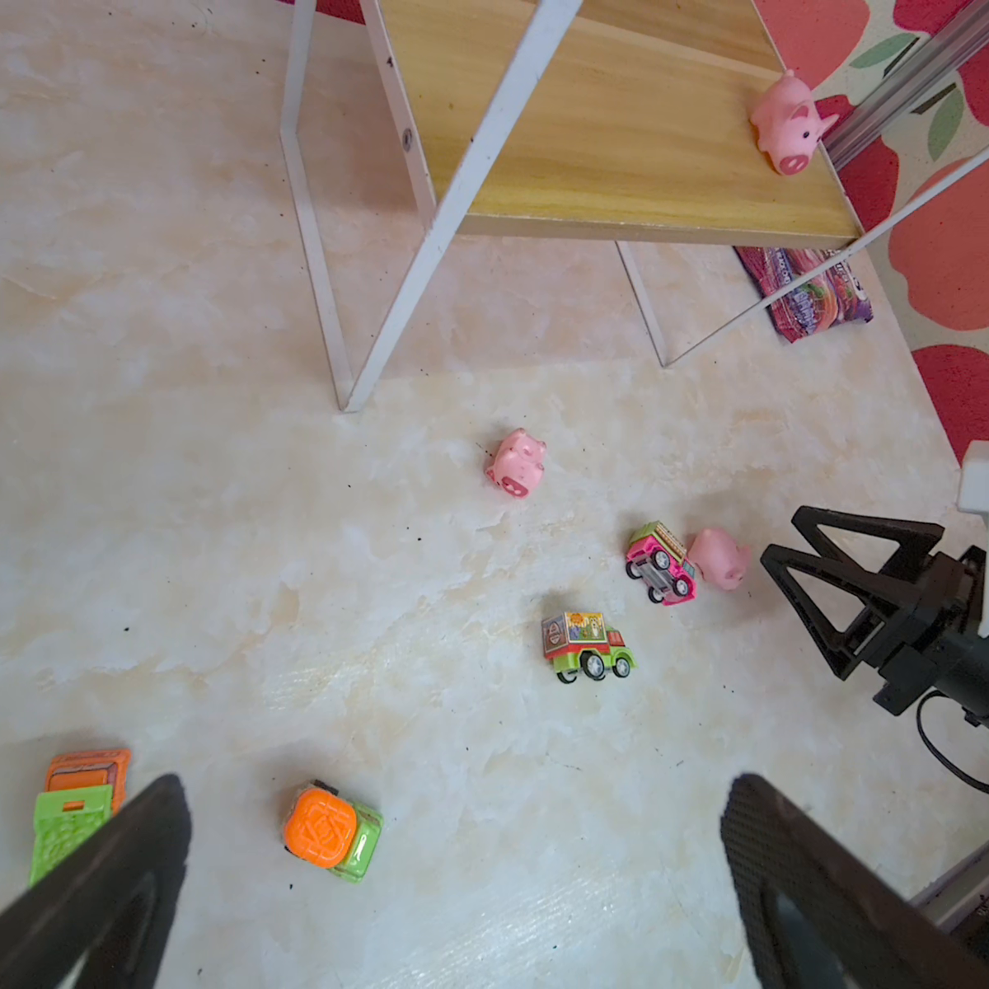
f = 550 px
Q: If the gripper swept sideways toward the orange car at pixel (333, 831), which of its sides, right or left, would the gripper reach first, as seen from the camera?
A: Right
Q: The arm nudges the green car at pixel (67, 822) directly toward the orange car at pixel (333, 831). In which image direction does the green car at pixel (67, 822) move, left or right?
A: Right
